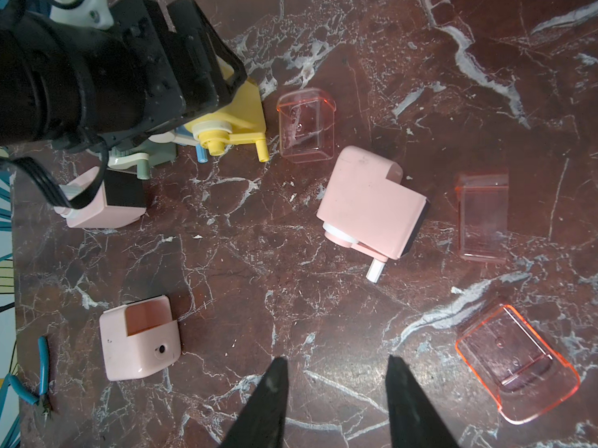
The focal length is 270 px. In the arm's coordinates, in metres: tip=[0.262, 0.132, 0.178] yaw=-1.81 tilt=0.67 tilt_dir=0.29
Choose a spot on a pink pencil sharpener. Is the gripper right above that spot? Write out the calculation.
Pink pencil sharpener: at (370, 211)
Spot straight below the gripper: (404, 293)
Gap right in the picture ~ -0.017 m
Gap up in the picture ~ 0.066 m
Picture right, in the arm's axes = (cos(yaw), sin(yaw)) = (cos(-1.81), sin(-1.81)) = (-0.237, -0.972)
Picture up, in the arm's axes = (-sin(yaw), cos(yaw)) = (0.972, -0.237)
Move = gap right * picture right + gap up * picture up = -0.017 * (-0.237, -0.972) + 0.066 * (0.972, -0.237) = (0.068, 0.001) m
Goal = tip + move = (0.262, 0.132) + (0.068, 0.001) = (0.330, 0.133) m
Length of the move = sqrt(0.068**2 + 0.001**2) = 0.068 m
Lined up (within 0.02 m)? 0.068 >= 0.02, so no
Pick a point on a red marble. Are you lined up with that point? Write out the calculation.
Red marble: at (546, 82)
Spot straight below the gripper: (404, 293)
Gap right in the picture ~ 0.114 m
Gap up in the picture ~ 0.163 m
Picture right, in the arm's axes = (cos(yaw), sin(yaw)) = (cos(-1.81), sin(-1.81)) = (-0.237, -0.972)
Picture up, in the arm's axes = (-sin(yaw), cos(yaw)) = (0.972, -0.237)
Move = gap right * picture right + gap up * picture up = 0.114 * (-0.237, -0.972) + 0.163 * (0.972, -0.237) = (0.131, -0.149) m
Goal = tip + move = (0.262, 0.132) + (0.131, -0.149) = (0.393, -0.017) m
Length of the move = sqrt(0.131**2 + (-0.149)**2) = 0.198 m
Lined up (within 0.02 m)? 0.198 >= 0.02, so no
